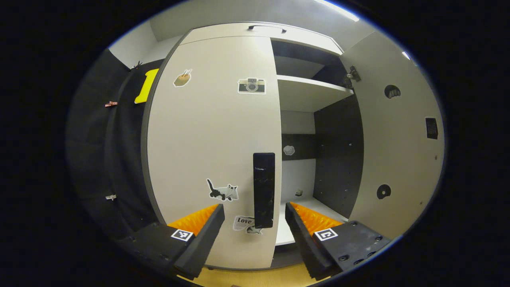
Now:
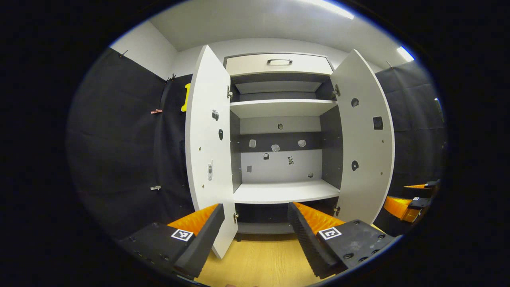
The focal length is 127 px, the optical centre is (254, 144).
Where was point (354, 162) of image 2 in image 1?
[384, 187]
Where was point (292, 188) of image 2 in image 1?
hidden
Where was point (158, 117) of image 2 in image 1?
[111, 111]
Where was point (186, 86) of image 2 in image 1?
[148, 73]
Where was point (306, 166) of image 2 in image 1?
[293, 182]
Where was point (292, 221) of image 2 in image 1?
on the gripper
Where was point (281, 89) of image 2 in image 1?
hidden
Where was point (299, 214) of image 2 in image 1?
on the gripper
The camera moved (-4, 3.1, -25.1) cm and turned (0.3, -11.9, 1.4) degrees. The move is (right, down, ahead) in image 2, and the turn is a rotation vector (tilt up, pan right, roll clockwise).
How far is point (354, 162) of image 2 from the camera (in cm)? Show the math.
Same point in image 1: (384, 187)
Lens distortion: too large to triangulate
Depth by eye ≈ 34.3 cm
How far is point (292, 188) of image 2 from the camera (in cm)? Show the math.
Same point in image 1: hidden, so can't triangulate
Depth by eye ≈ 59.2 cm
